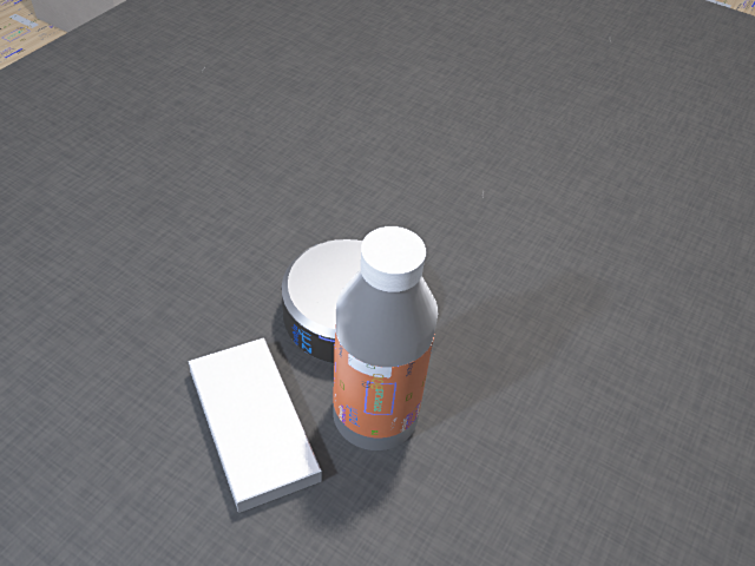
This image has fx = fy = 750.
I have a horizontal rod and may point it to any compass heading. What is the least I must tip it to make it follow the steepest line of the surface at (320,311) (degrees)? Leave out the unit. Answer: 0
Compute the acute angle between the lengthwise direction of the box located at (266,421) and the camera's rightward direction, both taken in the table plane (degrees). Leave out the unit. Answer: 66
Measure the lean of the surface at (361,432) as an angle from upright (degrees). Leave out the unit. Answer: 1
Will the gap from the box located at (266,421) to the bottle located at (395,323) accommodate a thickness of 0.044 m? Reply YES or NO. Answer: NO
